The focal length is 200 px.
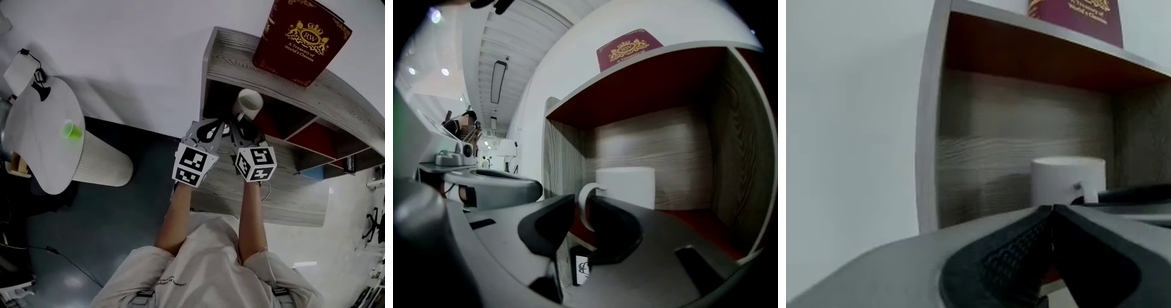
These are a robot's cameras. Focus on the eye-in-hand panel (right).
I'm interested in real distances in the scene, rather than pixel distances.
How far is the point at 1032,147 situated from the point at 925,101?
191 mm

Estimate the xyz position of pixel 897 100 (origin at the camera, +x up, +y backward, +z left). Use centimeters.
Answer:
(5.9, -24.0, 9.9)

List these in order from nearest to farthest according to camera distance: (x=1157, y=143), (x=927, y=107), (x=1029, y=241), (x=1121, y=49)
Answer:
(x=1029, y=241) < (x=927, y=107) < (x=1121, y=49) < (x=1157, y=143)

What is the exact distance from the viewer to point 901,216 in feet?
0.821

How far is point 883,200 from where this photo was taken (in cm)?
24.6

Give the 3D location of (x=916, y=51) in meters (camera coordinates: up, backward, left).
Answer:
(0.123, -0.238, 0.085)

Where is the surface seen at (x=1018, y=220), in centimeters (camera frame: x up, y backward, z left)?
(-3.3, -9.7, -1.8)

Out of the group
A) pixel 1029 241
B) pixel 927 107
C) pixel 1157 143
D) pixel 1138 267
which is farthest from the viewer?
pixel 1157 143

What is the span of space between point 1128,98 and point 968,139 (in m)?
0.273

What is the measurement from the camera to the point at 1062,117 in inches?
11.04

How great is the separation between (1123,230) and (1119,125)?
302 millimetres

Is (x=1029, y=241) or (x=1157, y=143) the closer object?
(x=1029, y=241)

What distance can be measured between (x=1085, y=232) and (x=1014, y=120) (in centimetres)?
21.0

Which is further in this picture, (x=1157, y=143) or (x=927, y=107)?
(x=1157, y=143)

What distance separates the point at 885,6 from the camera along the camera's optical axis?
0.226 meters

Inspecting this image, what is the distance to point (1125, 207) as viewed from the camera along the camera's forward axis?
0.097 m

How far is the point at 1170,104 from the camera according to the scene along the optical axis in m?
0.181

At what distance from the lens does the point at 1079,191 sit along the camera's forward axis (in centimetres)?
16.0

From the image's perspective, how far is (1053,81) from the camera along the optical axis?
255 millimetres

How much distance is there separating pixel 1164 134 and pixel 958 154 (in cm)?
29.4

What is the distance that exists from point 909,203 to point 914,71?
15.7 cm

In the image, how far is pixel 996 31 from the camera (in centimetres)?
13.8
